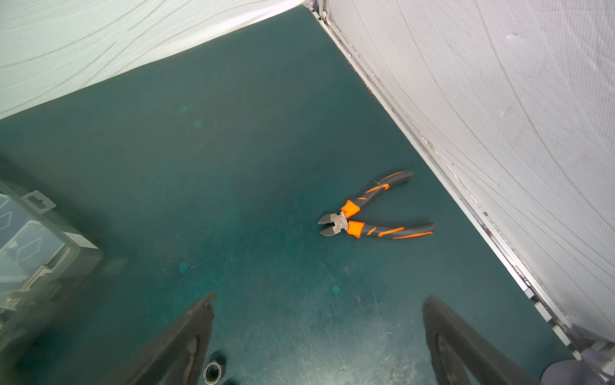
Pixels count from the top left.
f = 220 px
pixel <246, 202> depth from viewpoint = 33.0 centimetres
measured depth of pixel <86, 152> = 36.6 centimetres
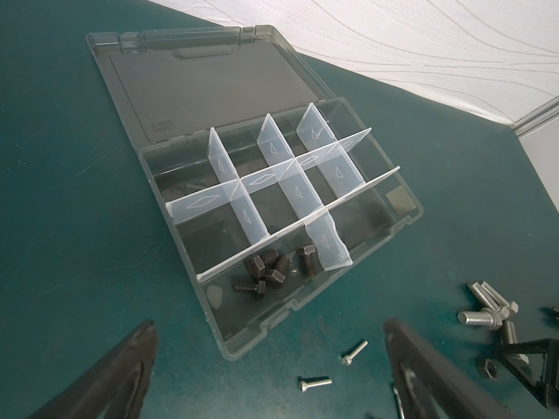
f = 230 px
pixel <70, 247> depth from viewpoint = 20.9 centimetres
measured depth of pixel <520, 398> = 31.5 centimetres
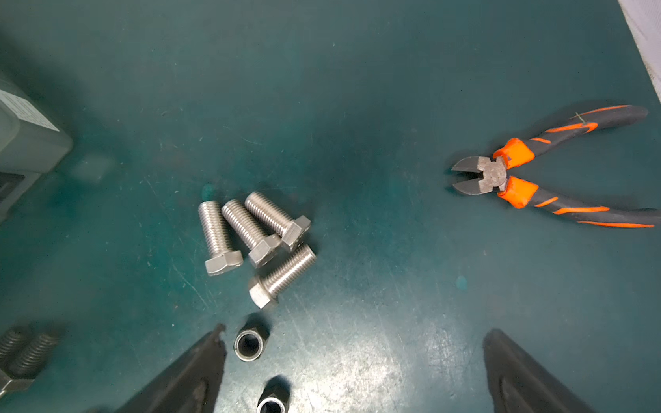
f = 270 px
pixel <560, 62> depth from viewpoint = 21.0 centimetres
measured depth of pixel <346, 64> = 22.3 centimetres
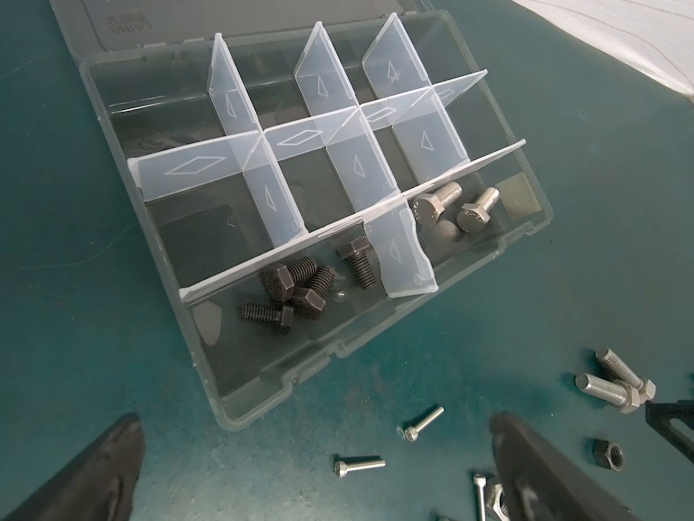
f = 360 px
pixel <420, 491> depth from viewpoint = 25.4 centimetres
measured depth of pixel <614, 96> = 49.9 centimetres
